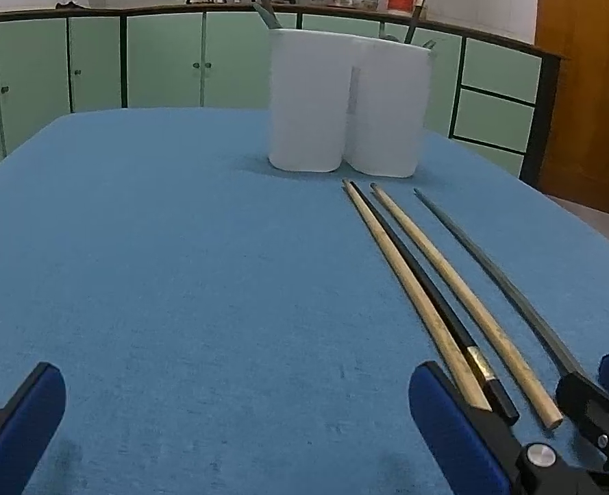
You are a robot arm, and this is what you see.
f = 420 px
Q: Please identify which of the surface at (290, 54) and the surface at (303, 454) is nearest the camera.
1. the surface at (303, 454)
2. the surface at (290, 54)
A: 1. the surface at (303, 454)
Q: Roughly how far is the surface at (303, 454) from the surface at (290, 54) in the actual scene?
1. 54 centimetres
2. 30 centimetres
A: 2. 30 centimetres
Q: In this picture, how far from the camera is the surface at (601, 269)?
1. 53 centimetres
2. 27 centimetres
3. 14 centimetres
A: 2. 27 centimetres
Q: Tell me the distance from the viewpoint to the surface at (444, 41).
1. 227 centimetres
2. 114 centimetres
3. 161 centimetres
4. 320 centimetres
A: 3. 161 centimetres
Q: Depth to the surface at (318, 373), please.
1. 35 centimetres
2. 23 centimetres
3. 16 centimetres
A: 3. 16 centimetres
Q: Depth estimate for the surface at (440, 123), please.
1. 85 centimetres
2. 178 centimetres
3. 41 centimetres
A: 2. 178 centimetres
Q: What distance separates the surface at (601, 269) from the surface at (87, 229)?
1. 16 centimetres
2. 37 centimetres
3. 24 centimetres
4. 58 centimetres
A: 2. 37 centimetres
